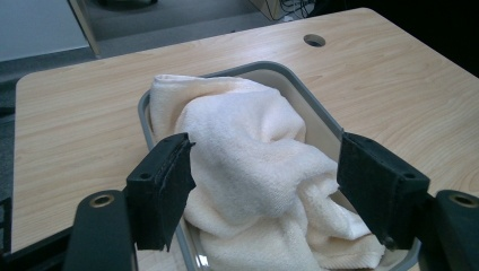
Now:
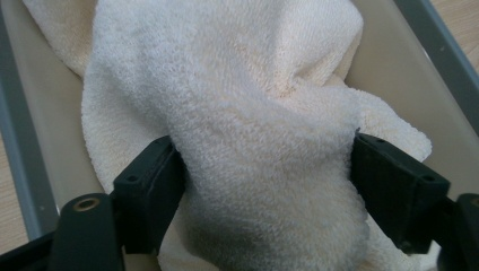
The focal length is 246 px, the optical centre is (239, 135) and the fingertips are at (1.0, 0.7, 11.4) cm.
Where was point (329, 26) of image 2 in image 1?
[285, 121]
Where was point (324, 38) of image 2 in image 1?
[284, 126]
